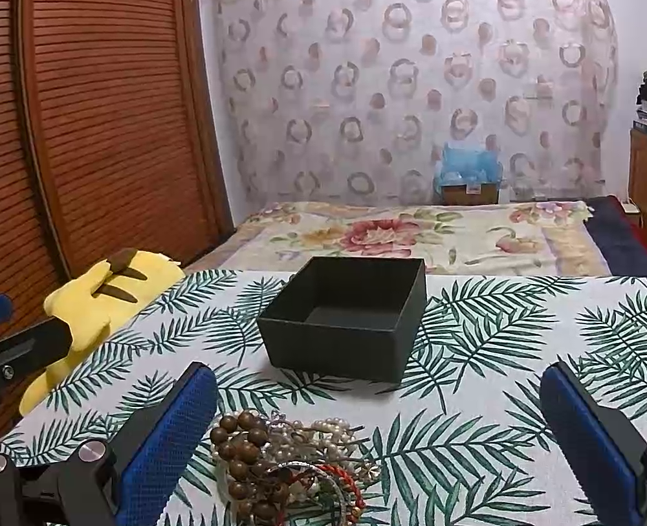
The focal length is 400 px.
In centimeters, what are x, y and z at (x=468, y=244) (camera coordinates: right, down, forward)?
(45.9, -5.7, 120.7)

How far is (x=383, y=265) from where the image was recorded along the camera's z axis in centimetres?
41.7

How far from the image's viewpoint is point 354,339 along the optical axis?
316 millimetres

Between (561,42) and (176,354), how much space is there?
2.229 meters

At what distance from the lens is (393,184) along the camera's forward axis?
2252 millimetres

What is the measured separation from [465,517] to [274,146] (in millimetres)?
2362

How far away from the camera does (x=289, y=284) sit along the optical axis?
0.401 meters

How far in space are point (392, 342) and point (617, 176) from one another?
2.268m

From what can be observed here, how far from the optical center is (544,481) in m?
0.202

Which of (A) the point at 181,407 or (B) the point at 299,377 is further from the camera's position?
(B) the point at 299,377

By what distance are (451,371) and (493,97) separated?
2.018 m

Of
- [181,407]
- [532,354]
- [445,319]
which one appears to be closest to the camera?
[181,407]

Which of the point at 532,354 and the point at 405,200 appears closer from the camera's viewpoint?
the point at 532,354

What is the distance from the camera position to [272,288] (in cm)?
52.2

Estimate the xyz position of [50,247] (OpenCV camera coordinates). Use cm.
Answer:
(-71.9, -3.6, 86.5)

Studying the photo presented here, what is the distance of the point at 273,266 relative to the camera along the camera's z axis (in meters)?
1.240

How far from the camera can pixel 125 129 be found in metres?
1.081

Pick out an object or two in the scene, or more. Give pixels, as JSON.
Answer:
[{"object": "wooden wardrobe", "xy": [24, 92]}]
